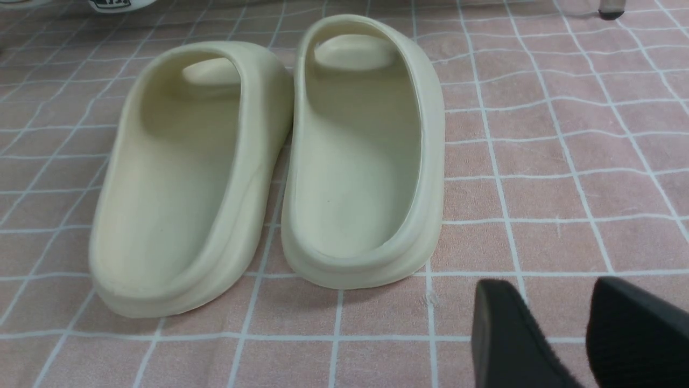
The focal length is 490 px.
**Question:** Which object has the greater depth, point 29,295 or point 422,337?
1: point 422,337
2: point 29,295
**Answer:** 2

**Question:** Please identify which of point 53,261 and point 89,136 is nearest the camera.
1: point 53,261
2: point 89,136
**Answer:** 1

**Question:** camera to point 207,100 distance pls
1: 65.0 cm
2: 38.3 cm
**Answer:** 2

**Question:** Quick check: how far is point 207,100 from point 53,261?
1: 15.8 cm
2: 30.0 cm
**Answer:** 1

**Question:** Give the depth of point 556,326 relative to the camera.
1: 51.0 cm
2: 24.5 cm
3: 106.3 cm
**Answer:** 2

